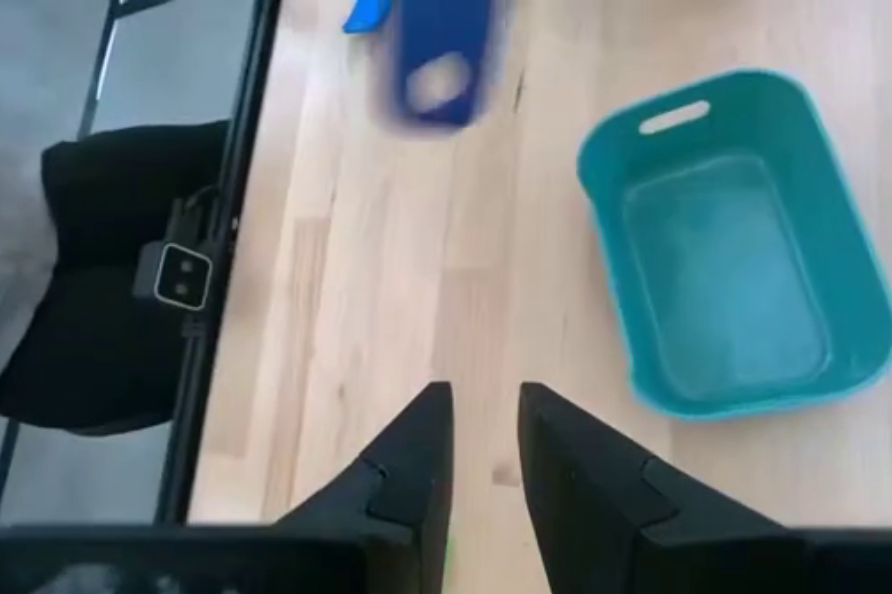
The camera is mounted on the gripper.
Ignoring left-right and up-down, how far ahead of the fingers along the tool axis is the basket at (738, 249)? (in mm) 197 mm
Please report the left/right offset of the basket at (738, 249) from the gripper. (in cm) 14.9 cm right
